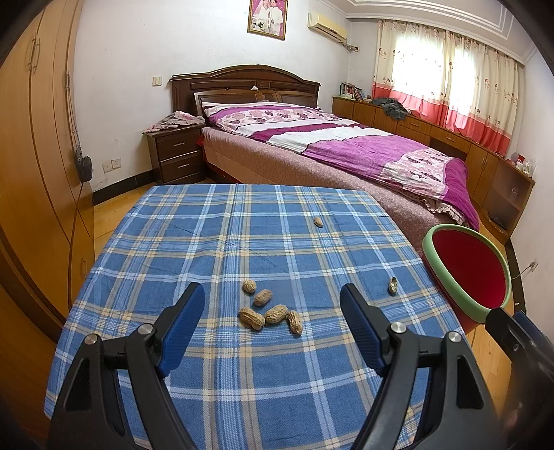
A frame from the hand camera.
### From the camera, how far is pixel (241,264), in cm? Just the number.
29.7

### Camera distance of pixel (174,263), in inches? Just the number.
11.2

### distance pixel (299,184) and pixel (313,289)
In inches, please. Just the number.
32.6

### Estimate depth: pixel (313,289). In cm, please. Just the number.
26.8

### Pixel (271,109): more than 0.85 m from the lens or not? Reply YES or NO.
YES

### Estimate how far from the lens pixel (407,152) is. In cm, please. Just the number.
122.0

